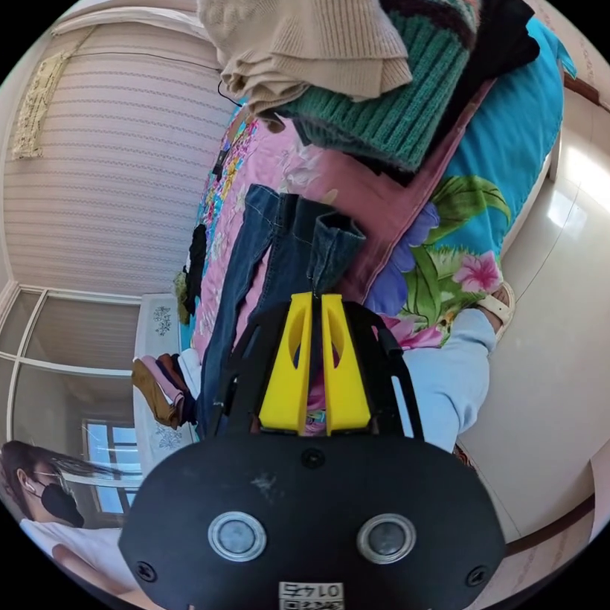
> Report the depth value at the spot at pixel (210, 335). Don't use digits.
Seventy-six centimetres.
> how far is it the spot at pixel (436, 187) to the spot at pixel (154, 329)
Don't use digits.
Two hundred six centimetres.
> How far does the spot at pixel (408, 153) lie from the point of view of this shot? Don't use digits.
Eight centimetres.
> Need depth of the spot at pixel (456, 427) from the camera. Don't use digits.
Sixteen centimetres.
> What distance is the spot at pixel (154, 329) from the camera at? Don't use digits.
One hundred fifty-seven centimetres.
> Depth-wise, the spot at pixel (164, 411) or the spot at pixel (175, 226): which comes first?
The spot at pixel (164, 411).
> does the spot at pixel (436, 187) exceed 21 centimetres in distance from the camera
No.
